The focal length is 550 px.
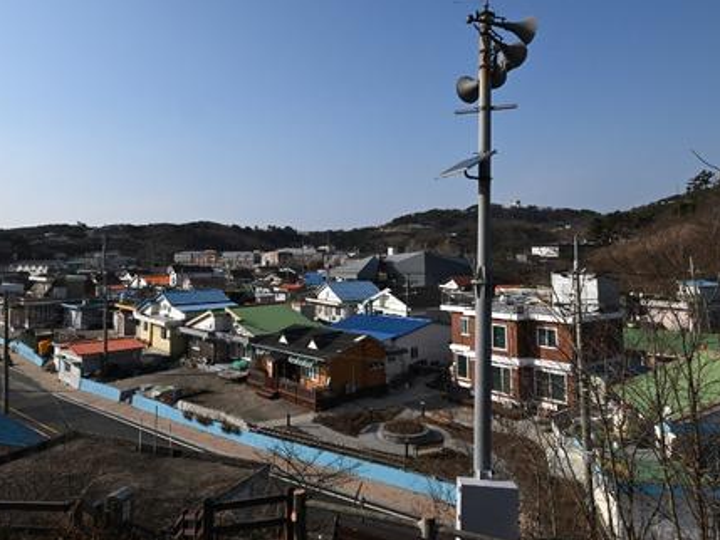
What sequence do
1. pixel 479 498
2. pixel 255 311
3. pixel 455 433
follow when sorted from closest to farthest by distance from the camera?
1. pixel 479 498
2. pixel 455 433
3. pixel 255 311

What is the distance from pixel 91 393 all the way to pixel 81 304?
2207 cm

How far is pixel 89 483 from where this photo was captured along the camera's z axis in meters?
10.1

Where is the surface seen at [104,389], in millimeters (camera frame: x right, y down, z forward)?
(-13151, 6214, 29382)

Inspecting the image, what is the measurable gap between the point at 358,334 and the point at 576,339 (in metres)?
20.5

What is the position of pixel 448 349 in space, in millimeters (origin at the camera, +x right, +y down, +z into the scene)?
(5190, 4624, 31892)

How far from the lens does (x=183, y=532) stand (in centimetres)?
695

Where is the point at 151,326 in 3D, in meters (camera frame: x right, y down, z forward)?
(-14.36, 3.90, 39.15)

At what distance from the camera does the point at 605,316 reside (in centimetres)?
2188

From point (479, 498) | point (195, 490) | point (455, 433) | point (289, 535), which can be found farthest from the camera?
point (455, 433)

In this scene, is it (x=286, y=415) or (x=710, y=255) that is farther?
(x=286, y=415)

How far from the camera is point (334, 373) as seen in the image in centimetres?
2618

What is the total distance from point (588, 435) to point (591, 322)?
13.2m

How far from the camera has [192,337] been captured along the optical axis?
118ft

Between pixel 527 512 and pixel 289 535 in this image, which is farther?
pixel 527 512

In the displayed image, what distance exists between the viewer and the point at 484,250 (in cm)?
435

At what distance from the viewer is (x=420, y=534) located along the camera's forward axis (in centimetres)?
516

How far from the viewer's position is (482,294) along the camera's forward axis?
4281 millimetres

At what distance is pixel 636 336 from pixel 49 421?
24.0 metres

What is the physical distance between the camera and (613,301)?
24.2 meters

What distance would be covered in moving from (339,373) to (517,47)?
75.8 feet

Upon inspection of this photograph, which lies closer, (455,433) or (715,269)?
(715,269)

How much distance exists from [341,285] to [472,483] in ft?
124
